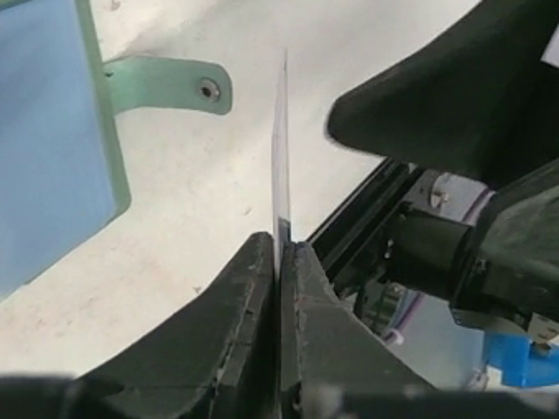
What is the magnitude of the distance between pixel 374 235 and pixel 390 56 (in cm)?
13.4

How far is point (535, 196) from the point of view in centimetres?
16.1

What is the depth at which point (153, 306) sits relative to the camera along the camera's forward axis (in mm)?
343

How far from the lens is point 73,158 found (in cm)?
26.5

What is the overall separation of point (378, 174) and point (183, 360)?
0.454 metres

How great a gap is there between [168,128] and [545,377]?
46.6 centimetres

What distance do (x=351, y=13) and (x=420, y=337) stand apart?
0.358 metres

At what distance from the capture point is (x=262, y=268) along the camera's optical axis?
124mm

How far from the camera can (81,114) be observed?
0.263 metres

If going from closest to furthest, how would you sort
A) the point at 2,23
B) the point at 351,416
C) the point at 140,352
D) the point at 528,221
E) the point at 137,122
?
the point at 351,416, the point at 140,352, the point at 528,221, the point at 2,23, the point at 137,122

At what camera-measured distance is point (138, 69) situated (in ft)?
0.932

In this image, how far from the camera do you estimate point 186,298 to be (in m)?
0.364

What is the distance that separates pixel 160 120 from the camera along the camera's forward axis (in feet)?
1.014

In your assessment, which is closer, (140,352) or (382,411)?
(382,411)

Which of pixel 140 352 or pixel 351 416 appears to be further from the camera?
pixel 140 352

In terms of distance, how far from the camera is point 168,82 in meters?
0.282

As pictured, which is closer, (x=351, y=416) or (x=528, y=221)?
(x=351, y=416)

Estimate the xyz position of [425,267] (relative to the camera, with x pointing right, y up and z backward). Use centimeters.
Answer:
(10.9, -4.2, -52.9)

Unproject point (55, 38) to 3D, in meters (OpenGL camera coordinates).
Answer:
(-0.077, 0.059, -0.243)

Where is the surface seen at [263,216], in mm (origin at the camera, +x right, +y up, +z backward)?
(-8, -3, -405)

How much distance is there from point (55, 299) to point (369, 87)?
0.507ft

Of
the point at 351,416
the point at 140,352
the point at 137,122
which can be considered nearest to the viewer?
the point at 351,416

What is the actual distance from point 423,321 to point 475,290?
0.612ft
